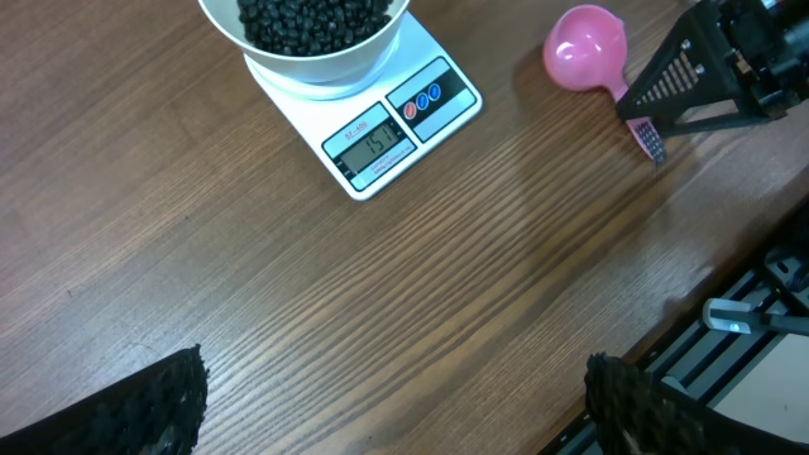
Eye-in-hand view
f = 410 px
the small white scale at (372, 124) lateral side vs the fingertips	left
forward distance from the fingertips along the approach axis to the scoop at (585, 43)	335 millimetres
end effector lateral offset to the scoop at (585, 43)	right by 163 millimetres
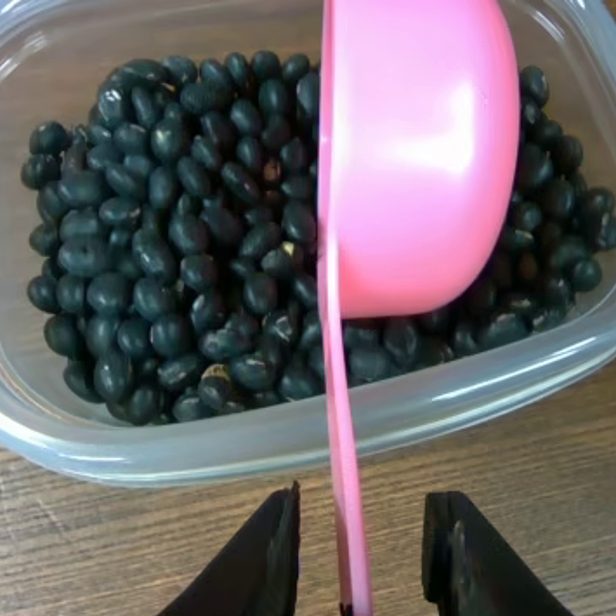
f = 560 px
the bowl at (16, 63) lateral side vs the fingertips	left
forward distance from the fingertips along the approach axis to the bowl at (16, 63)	65 millimetres
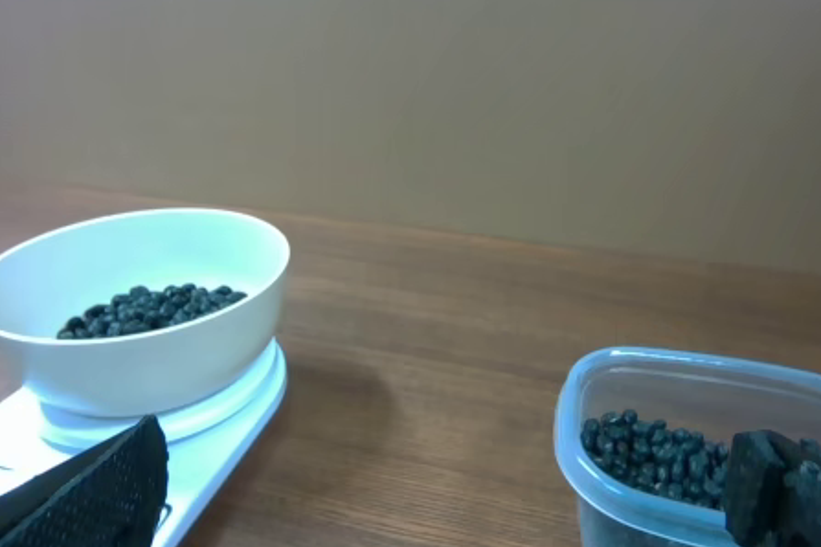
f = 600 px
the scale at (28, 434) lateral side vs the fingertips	left
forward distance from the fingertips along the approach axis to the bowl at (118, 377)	159 millimetres
